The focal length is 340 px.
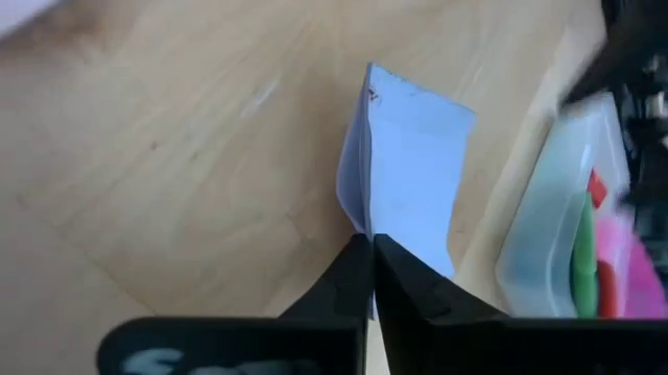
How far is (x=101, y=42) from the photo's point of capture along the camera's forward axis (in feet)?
0.217

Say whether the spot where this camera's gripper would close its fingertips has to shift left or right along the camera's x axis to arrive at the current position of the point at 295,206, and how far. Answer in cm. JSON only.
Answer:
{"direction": "left", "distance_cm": 2.2}

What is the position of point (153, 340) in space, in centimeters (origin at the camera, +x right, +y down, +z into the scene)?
(-1.9, 1.6, 3.5)

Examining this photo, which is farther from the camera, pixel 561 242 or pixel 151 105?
pixel 561 242

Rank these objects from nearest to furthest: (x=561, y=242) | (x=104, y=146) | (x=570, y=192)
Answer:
(x=104, y=146)
(x=561, y=242)
(x=570, y=192)

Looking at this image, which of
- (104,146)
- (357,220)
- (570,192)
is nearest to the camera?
(104,146)

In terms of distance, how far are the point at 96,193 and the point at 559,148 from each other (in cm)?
28.3

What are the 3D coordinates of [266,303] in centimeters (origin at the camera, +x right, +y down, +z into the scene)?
(-1.8, 3.0, 8.9)

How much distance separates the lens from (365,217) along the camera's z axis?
105 millimetres

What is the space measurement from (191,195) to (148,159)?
1.2 cm

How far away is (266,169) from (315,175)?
0.016 metres

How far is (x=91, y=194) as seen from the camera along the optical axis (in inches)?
2.54

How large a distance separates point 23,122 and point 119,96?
0.63 inches

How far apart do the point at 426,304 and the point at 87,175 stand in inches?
2.70

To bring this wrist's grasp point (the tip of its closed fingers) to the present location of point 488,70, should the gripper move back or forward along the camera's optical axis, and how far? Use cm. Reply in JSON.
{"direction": "forward", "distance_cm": 7.2}

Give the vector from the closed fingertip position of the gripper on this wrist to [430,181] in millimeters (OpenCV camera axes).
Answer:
(26, -22, 19)

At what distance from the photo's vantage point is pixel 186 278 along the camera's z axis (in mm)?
76

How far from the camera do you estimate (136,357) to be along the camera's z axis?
1.42 inches

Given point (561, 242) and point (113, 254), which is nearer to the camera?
point (113, 254)

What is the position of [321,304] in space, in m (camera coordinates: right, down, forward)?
(-0.002, 0.021, 0.062)

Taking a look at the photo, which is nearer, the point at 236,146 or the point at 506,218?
the point at 236,146

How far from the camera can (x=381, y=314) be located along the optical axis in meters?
0.089

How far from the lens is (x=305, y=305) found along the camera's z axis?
0.062 meters

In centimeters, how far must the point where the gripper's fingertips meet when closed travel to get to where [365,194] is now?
1.8

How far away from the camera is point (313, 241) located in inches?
3.95

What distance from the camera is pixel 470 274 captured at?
162mm
